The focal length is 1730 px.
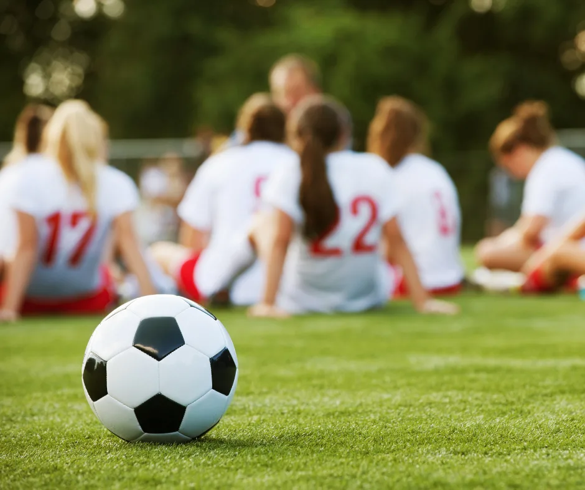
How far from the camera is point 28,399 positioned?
644 cm

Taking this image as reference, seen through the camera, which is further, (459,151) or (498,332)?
(459,151)

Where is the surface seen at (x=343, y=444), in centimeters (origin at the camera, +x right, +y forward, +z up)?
(14, 472, -55)

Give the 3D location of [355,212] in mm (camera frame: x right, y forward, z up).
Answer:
(427, 11656, 216)

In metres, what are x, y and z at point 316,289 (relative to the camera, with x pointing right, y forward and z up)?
(0.17, 12.39, -0.32)

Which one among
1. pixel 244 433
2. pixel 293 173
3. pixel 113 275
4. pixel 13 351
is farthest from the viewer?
pixel 113 275

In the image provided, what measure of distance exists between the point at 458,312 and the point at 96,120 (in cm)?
286

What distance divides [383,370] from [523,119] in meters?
7.93

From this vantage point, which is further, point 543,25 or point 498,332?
point 543,25

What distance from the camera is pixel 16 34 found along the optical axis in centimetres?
5337

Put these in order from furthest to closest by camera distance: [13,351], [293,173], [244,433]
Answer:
1. [293,173]
2. [13,351]
3. [244,433]

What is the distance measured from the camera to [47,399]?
641cm

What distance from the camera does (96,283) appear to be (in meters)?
12.9

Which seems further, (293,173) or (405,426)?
(293,173)

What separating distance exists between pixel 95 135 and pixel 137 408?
24.2ft

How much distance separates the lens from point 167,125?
5003 cm

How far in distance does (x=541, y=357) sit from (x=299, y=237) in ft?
13.3

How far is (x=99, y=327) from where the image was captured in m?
5.05

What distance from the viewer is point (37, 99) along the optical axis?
173 feet

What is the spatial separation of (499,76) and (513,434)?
40.2m

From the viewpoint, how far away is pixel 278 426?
17.2ft

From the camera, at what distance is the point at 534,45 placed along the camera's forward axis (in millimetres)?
46469

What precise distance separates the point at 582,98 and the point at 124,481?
42963 mm
